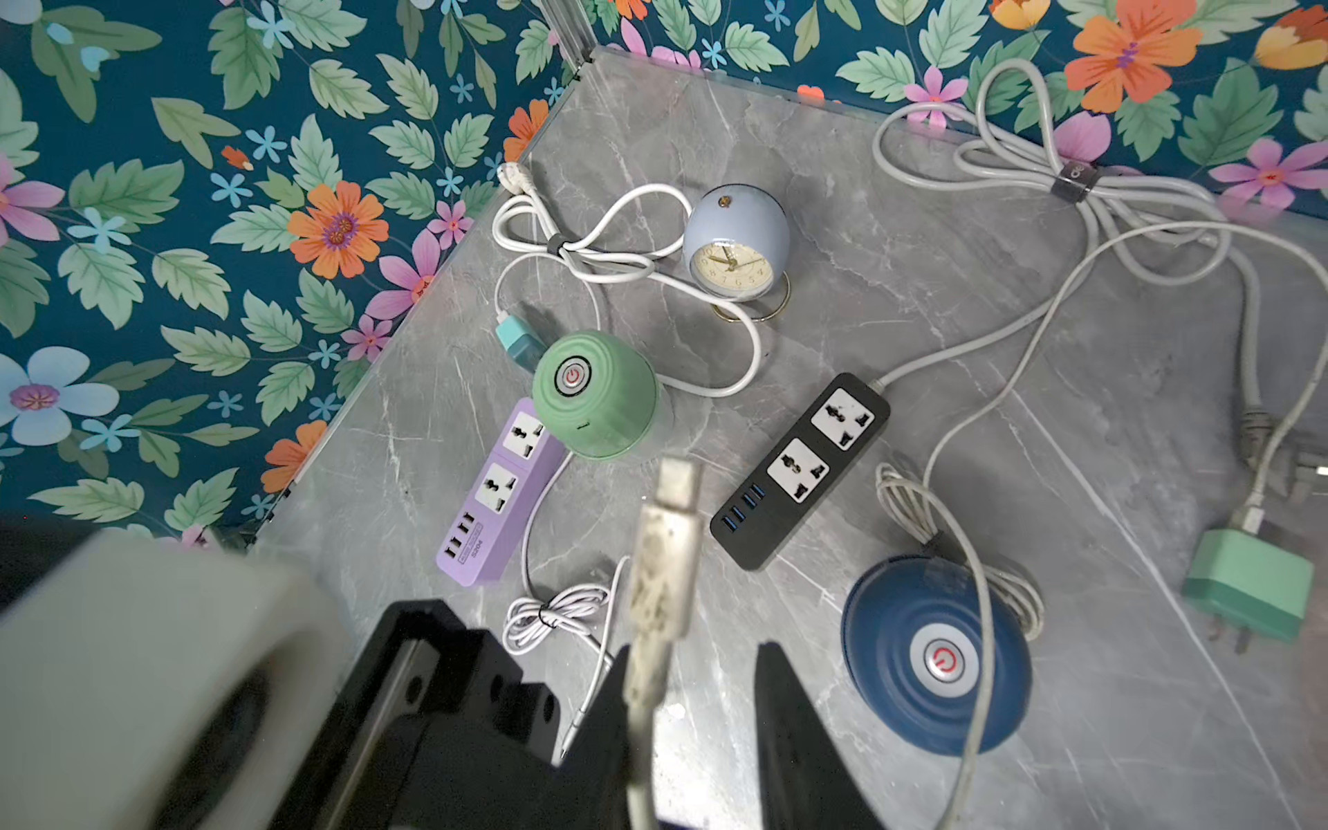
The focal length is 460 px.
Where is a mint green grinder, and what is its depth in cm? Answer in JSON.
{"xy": [602, 404], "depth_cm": 32.0}
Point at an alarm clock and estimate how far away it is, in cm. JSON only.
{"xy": [735, 237], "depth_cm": 35.3}
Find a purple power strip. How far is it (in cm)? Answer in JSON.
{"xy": [528, 454], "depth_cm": 42.0}
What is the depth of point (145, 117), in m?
0.380
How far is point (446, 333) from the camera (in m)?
0.537
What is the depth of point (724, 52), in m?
0.522
